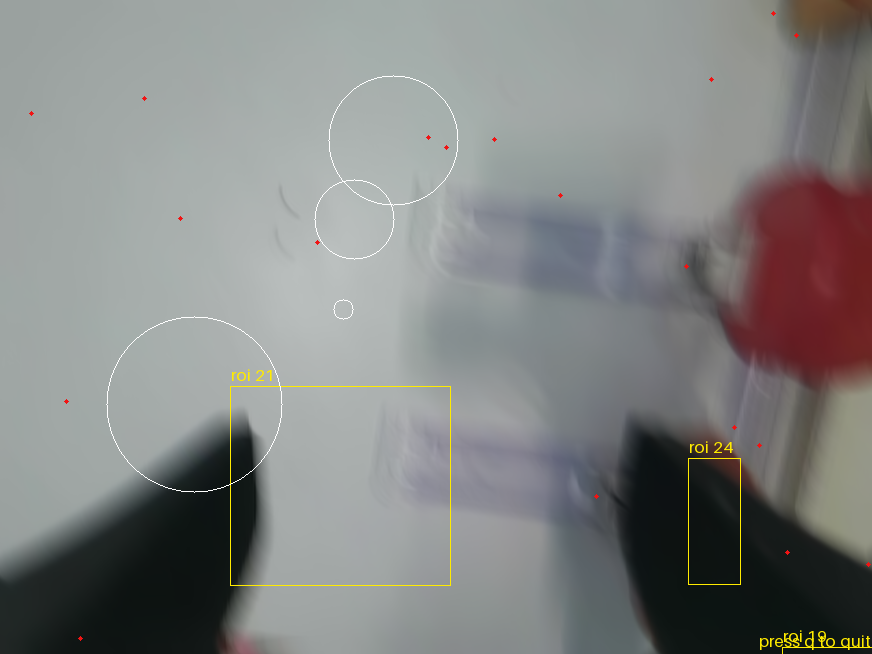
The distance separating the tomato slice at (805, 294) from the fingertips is 186 millimetres.
